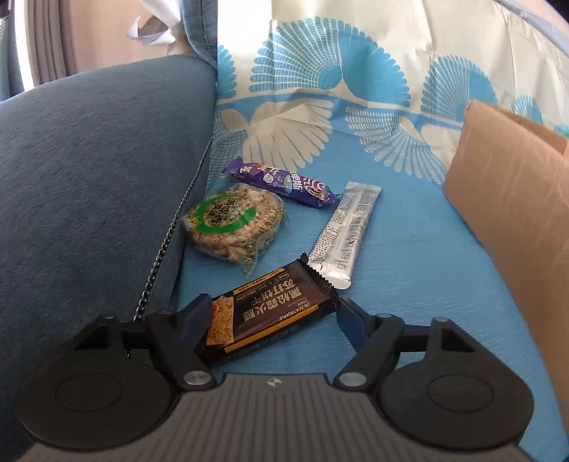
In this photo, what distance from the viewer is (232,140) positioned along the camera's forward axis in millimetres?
337

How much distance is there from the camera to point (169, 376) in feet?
0.20

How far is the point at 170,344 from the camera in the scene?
2.88 inches

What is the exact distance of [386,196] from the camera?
0.910ft

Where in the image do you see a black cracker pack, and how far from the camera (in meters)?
[270,314], 0.154 meters

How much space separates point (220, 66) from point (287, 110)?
0.14 metres

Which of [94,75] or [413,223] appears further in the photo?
[413,223]

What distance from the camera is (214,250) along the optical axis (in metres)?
0.20

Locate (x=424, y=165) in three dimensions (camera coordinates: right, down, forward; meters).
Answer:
(0.219, -0.107, 0.339)

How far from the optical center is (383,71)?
1.162 feet

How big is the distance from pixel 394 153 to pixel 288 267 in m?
0.28

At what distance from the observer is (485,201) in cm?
20.8

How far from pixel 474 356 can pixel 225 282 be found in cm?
17.2

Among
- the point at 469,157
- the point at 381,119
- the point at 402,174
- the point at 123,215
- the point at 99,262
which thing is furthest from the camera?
the point at 381,119

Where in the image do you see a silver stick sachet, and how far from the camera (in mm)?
(343,232), 218 mm

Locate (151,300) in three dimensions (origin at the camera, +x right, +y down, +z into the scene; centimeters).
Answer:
(-7.8, 3.9, 14.8)

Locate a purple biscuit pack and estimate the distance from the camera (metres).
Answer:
(278,183), 0.256 metres

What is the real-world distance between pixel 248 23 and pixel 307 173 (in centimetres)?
27.3

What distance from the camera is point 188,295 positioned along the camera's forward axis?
19.2 centimetres

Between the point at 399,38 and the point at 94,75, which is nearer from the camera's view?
the point at 94,75
